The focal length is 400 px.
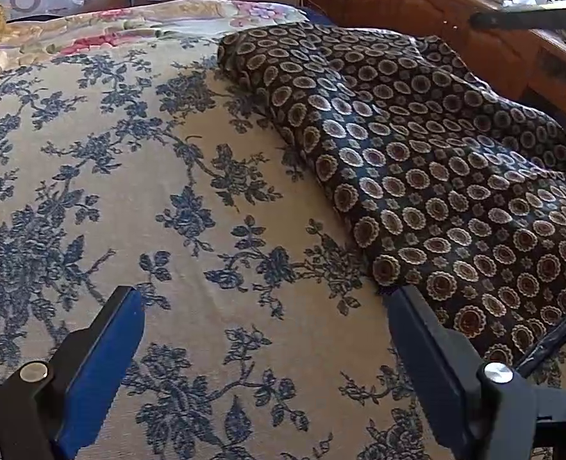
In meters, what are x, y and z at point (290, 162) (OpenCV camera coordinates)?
(0.005, -0.044, 0.257)

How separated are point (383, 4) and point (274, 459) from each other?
1.896 m

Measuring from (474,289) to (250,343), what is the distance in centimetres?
11.9

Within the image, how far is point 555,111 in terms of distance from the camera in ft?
3.611

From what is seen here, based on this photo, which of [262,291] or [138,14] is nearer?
[262,291]

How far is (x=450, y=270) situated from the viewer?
197mm

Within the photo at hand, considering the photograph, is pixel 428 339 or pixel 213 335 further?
pixel 213 335

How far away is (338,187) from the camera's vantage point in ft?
0.758

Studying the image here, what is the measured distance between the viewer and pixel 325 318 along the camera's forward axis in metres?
0.181

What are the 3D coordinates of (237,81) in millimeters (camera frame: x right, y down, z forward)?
(-38, -125, 318)

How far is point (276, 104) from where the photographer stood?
0.280 metres

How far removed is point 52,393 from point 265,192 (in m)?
0.180

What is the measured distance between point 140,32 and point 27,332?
1.140 metres

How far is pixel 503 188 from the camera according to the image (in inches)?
9.56

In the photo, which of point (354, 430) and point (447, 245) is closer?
point (354, 430)

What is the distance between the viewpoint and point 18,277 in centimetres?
16.3

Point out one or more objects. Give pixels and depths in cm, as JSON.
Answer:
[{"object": "dark patterned garment", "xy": [436, 161], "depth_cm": 25.9}, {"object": "bed", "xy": [96, 211], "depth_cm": 20.1}]

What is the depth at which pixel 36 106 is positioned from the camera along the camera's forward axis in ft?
0.851
